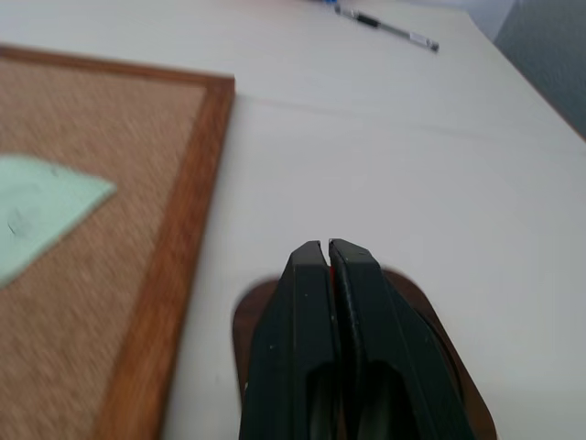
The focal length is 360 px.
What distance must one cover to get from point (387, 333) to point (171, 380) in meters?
0.094

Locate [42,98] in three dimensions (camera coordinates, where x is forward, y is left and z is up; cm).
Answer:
(22.2, 15.4, 7.6)

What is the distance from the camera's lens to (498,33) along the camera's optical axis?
621 millimetres

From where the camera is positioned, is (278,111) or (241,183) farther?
(278,111)

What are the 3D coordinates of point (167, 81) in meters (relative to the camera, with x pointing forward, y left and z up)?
(0.259, 0.088, 0.100)

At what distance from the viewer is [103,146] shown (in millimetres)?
199

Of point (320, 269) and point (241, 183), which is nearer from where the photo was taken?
point (320, 269)

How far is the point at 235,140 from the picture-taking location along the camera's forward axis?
238 millimetres

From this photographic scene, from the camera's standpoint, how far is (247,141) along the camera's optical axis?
239mm

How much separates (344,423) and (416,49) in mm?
457

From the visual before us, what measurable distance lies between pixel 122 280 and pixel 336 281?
0.333 feet

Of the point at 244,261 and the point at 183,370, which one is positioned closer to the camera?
the point at 183,370

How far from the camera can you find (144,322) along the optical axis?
0.131 metres

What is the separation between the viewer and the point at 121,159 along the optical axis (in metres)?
0.193

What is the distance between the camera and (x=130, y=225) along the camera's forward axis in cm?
16.3

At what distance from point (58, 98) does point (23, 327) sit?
6.31 inches

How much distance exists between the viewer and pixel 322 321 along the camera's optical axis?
64 millimetres
